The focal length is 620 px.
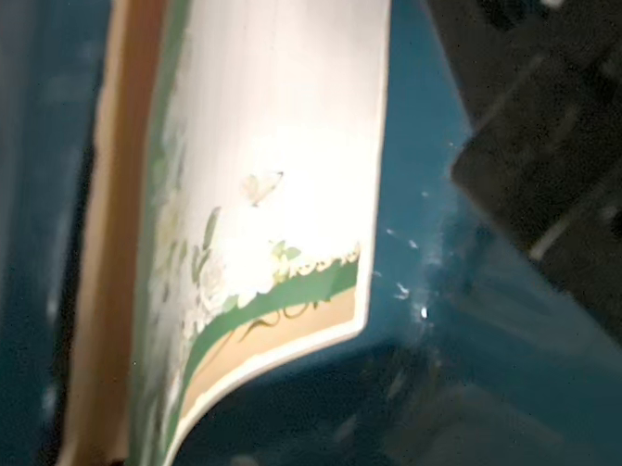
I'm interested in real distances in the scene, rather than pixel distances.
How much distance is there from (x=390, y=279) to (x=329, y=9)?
0.08m

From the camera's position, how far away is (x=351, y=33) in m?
0.15

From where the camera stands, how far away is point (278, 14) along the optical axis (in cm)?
13.3

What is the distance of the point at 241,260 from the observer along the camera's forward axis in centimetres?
15.2

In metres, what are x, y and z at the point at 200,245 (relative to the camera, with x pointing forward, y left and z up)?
(0.138, 0.025, -0.002)

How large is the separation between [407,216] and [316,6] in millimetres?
70

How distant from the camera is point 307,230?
16.4 centimetres

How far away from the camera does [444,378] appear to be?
21.4 cm

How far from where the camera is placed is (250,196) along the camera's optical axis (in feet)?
0.48

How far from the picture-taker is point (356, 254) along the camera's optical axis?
18.2cm

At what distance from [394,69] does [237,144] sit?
0.05 m

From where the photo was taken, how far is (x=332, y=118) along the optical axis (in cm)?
15.6

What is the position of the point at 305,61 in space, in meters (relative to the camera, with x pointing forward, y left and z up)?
(0.143, 0.002, 0.037)

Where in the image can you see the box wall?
(22,161)
